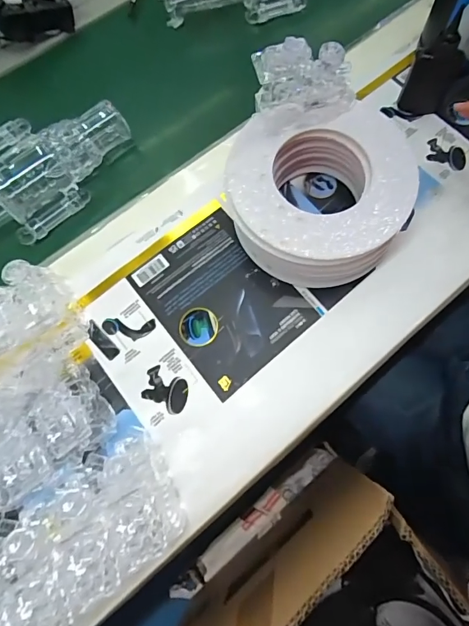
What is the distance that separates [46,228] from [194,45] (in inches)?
14.29

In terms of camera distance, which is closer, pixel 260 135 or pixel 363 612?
pixel 363 612

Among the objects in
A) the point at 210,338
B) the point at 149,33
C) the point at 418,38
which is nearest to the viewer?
the point at 210,338

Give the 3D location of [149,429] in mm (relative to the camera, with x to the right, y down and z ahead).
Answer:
(-86, 117, 456)

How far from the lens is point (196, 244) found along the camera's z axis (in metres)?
0.496

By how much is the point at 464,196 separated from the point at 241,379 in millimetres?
343

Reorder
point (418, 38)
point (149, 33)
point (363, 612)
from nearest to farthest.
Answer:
point (363, 612) → point (418, 38) → point (149, 33)

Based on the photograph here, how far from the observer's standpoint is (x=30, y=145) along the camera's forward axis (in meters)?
0.499

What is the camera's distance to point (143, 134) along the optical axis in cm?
67.7

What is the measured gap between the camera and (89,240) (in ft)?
1.679

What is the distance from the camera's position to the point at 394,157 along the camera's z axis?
0.501m

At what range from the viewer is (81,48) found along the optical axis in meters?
0.591

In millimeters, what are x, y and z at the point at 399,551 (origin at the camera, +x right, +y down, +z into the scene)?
(139, 196, 363)

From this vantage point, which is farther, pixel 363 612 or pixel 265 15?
pixel 265 15

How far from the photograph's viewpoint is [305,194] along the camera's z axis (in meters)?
0.502

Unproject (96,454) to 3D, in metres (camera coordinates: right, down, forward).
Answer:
(-0.134, 0.136, 0.442)

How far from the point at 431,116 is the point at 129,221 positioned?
16.35 inches

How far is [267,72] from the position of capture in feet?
1.161

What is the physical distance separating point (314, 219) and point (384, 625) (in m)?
0.353

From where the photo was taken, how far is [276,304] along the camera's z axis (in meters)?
0.473

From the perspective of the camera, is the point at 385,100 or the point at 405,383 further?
the point at 405,383

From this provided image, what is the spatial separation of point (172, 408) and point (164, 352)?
59 millimetres

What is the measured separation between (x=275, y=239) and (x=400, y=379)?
31.5 cm
